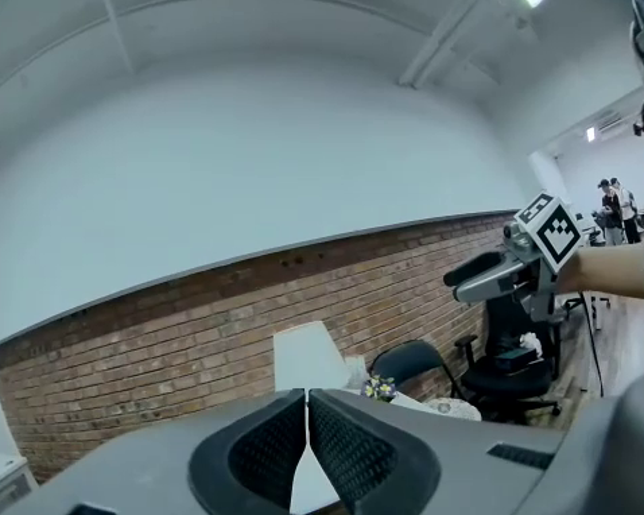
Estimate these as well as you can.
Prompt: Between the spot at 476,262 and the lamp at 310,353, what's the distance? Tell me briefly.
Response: roughly 41 centimeters

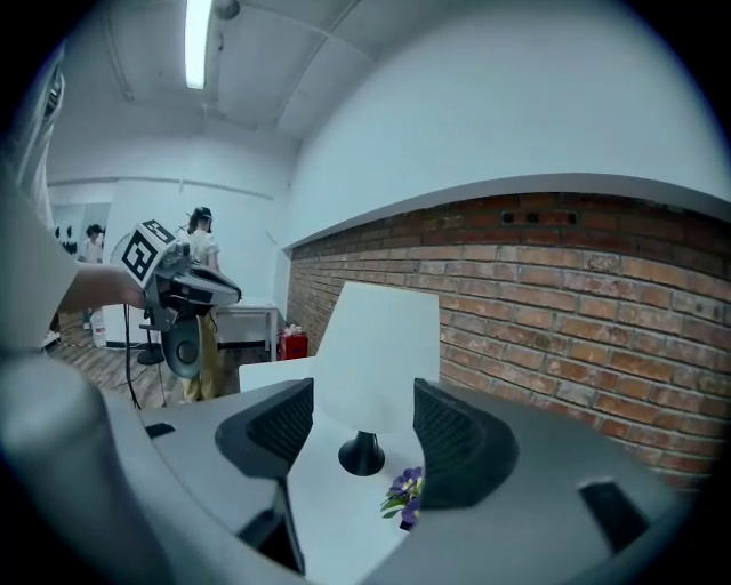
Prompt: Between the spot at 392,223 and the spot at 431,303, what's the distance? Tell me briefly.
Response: roughly 69 centimeters

